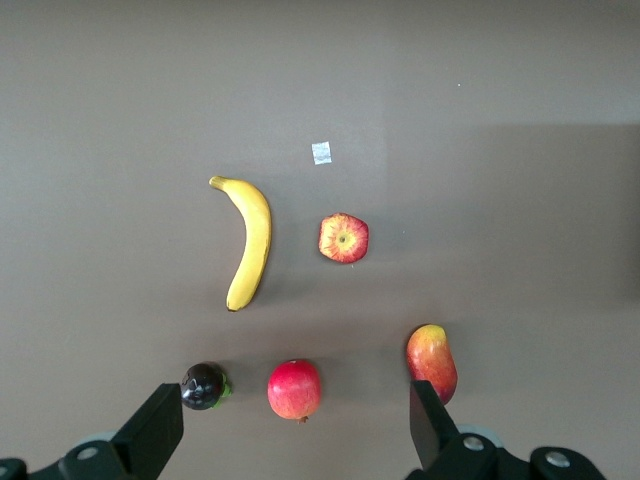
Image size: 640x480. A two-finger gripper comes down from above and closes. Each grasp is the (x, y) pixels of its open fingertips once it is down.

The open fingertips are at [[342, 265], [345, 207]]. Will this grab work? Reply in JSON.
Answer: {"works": true}

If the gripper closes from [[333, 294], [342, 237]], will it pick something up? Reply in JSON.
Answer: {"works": false, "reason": "finger_hits_object"}

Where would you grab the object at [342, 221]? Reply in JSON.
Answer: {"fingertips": [[312, 236], [373, 236]]}

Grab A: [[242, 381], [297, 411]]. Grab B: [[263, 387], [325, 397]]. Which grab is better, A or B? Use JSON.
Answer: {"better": "B", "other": "finger_hits_object"}

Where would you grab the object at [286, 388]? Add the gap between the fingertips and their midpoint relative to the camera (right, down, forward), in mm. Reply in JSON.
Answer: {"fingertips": [[263, 385], [326, 391]], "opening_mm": 90, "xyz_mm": [-40, 204, 547]}

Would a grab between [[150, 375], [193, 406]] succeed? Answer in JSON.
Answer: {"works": false, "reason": "slips"}

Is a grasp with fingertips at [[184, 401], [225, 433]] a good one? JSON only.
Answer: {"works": false, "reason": "slips"}

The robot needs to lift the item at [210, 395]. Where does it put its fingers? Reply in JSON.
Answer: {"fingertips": [[195, 357], [216, 409]]}

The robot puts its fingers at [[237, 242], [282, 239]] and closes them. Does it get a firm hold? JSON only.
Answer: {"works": true}

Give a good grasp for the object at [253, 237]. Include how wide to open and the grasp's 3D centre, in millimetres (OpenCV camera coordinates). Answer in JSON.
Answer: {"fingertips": [[239, 241], [279, 236]], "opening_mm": 57, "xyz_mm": [-90, -7, 551]}

